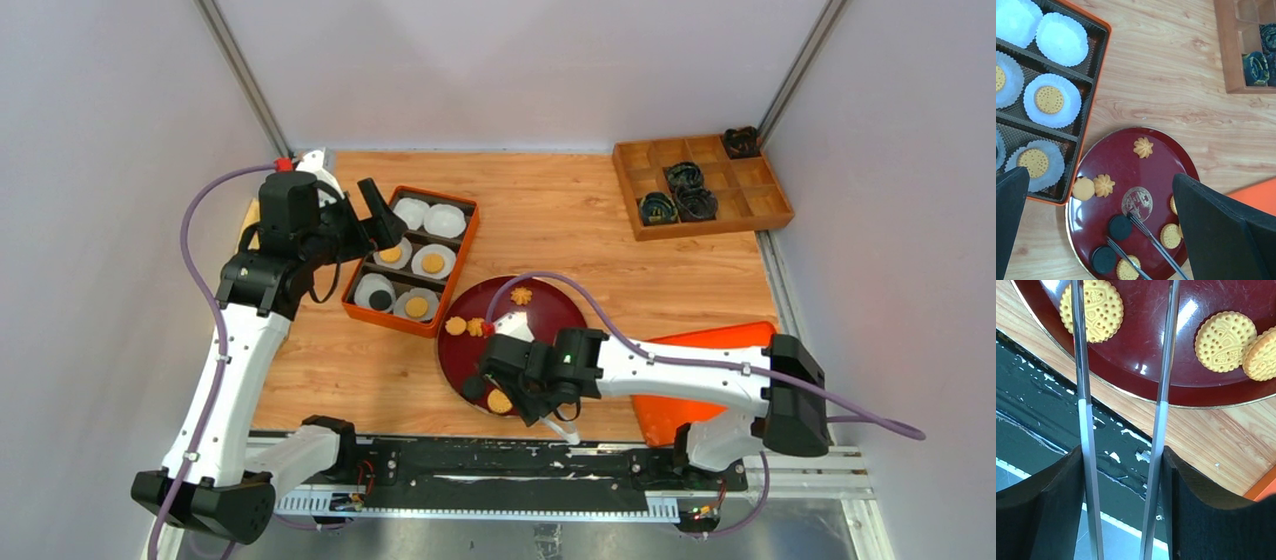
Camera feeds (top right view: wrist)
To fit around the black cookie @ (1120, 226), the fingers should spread 47 millimetres.
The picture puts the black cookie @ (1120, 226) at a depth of 460 millimetres.
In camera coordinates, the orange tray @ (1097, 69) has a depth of 430 millimetres.
